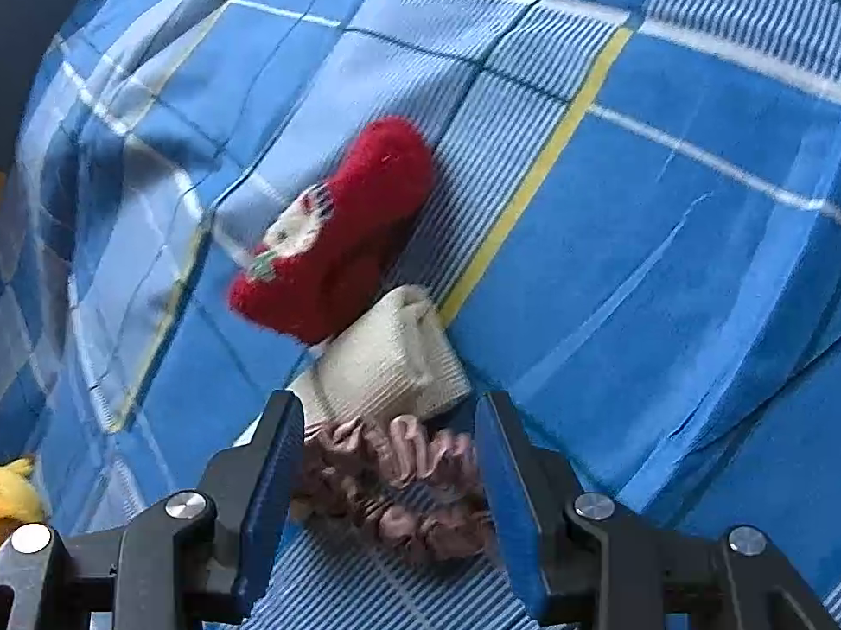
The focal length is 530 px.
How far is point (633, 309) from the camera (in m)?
0.142
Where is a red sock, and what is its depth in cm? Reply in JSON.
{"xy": [321, 264], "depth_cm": 18.3}
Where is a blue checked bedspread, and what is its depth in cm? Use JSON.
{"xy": [734, 31], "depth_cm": 13.7}
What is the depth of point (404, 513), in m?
0.151
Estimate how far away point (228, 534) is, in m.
0.072
